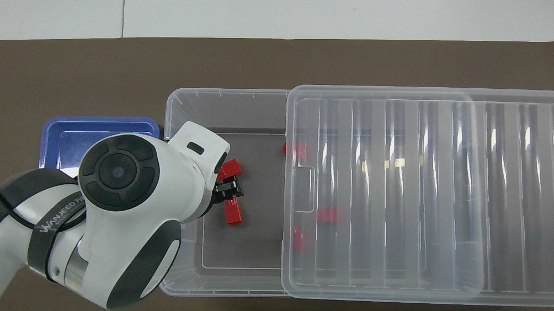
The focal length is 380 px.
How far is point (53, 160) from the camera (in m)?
0.854
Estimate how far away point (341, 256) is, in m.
0.673
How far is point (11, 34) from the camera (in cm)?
91.1
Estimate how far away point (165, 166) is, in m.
0.342
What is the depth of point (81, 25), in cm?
91.3
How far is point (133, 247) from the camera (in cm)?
35.3
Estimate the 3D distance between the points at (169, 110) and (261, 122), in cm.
23.9
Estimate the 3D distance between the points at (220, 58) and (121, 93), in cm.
24.7
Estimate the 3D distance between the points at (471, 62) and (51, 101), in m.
0.991
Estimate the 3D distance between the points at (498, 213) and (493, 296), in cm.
17.5
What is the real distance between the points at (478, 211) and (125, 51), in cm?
83.9
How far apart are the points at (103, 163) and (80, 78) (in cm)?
69.2
